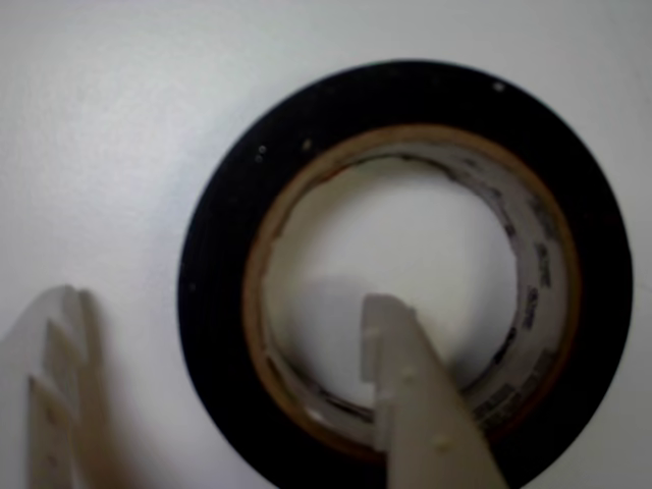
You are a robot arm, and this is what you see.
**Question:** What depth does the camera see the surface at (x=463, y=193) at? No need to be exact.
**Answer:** Approximately 11 cm.

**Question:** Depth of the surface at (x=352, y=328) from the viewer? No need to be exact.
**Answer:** Approximately 11 cm.

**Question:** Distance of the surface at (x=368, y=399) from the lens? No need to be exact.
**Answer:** Approximately 11 cm.

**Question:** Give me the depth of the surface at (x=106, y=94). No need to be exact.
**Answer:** Approximately 11 cm.

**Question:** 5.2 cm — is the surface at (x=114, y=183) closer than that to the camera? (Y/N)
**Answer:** N.

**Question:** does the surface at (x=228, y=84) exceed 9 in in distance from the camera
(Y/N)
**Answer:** N.

